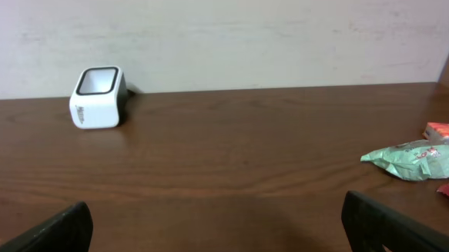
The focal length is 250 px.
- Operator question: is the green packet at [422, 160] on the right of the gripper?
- yes
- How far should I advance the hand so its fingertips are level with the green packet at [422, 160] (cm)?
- 19.3 cm or so.
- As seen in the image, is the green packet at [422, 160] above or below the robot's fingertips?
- The green packet at [422, 160] appears above the robot's fingertips in the image.
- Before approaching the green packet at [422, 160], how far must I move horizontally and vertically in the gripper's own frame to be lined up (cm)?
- Shift 26.1 cm to the right and 9.1 cm down.
